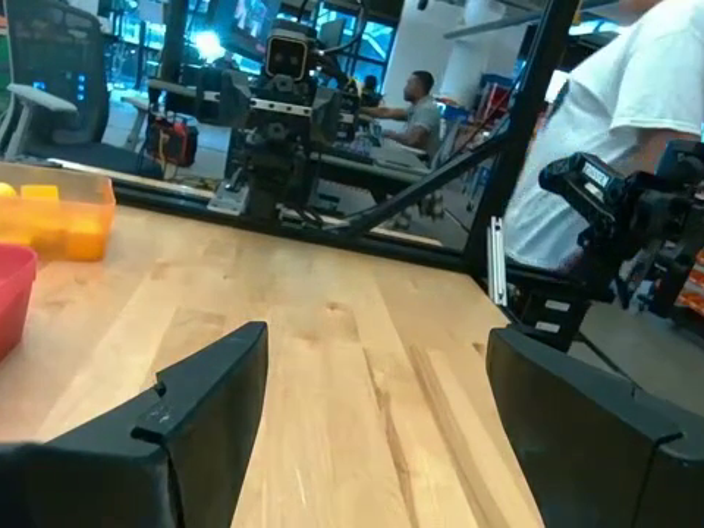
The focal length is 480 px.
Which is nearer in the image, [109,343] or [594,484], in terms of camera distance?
[594,484]

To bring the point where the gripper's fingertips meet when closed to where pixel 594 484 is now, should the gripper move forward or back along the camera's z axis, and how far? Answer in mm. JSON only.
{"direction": "back", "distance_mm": 35}

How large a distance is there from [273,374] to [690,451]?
37.0cm

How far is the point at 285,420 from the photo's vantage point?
35.3 cm

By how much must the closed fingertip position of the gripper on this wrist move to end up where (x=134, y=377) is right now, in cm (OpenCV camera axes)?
(-17.2, 6.6, 24.4)

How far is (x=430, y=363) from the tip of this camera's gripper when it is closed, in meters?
0.397

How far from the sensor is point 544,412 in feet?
0.288

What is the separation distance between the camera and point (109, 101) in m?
2.337

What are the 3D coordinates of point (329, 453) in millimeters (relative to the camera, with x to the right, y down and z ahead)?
(-16, 134, 334)

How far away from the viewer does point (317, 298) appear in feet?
1.872

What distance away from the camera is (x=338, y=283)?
627 millimetres

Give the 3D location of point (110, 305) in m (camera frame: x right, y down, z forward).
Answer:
(-0.226, 0.039, 0.437)

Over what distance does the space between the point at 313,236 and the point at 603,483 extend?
707mm

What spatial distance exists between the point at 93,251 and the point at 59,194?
0.346ft

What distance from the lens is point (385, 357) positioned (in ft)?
1.577

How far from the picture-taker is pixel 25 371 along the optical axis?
0.329 m

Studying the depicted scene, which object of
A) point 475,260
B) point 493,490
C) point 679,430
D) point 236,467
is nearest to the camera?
point 679,430

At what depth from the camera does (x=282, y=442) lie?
1.086 ft

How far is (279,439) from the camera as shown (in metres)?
0.333

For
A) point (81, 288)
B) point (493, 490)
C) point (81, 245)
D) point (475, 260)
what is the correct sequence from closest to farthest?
point (493, 490), point (81, 288), point (81, 245), point (475, 260)

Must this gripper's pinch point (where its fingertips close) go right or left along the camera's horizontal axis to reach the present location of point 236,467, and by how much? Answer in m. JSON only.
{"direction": "left", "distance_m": 0.028}

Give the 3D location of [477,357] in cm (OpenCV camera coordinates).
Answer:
(13.8, 10.3, 52.8)

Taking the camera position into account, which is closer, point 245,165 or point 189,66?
point 245,165

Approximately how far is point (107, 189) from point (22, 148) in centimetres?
169.1

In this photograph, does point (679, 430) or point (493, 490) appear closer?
point (679, 430)

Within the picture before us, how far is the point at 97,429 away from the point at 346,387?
14.38 inches

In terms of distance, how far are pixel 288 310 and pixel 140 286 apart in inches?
6.15
